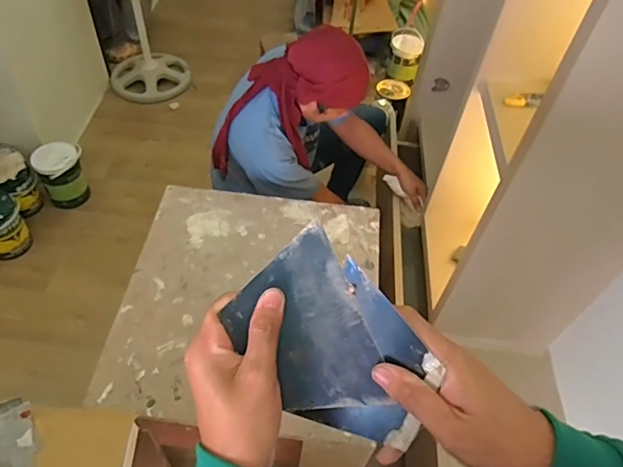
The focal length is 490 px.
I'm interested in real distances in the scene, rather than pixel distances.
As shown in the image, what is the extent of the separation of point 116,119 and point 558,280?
6.432 feet

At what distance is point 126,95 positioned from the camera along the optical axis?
2431 millimetres

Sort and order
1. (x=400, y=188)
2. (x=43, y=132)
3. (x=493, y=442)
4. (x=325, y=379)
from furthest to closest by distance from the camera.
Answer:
(x=43, y=132), (x=400, y=188), (x=325, y=379), (x=493, y=442)

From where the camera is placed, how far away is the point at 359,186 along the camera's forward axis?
2.279m

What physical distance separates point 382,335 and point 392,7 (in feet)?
8.651

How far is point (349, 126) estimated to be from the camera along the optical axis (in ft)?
4.973

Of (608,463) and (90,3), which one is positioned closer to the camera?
(608,463)

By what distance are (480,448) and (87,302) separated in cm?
169.0

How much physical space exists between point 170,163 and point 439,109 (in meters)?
1.224

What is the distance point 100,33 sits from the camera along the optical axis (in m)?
2.476

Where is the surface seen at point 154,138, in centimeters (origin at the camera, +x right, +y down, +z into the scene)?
(-72.5, -43.9, 226.6)

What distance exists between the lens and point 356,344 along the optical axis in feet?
1.195

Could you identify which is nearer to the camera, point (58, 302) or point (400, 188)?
point (400, 188)

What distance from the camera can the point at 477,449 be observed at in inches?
12.41

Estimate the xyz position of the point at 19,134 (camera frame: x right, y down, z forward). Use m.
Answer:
(-1.246, -0.424, 2.071)

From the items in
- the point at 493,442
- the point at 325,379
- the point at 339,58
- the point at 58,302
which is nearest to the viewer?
the point at 493,442

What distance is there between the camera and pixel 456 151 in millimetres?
1265

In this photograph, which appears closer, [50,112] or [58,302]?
[58,302]

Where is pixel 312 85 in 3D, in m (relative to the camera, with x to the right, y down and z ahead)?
(0.001, -0.348, 1.173)

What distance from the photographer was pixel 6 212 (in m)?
1.732

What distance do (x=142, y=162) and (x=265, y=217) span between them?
1189mm

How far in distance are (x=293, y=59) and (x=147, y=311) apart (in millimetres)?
691

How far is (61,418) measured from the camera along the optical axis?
0.767 metres
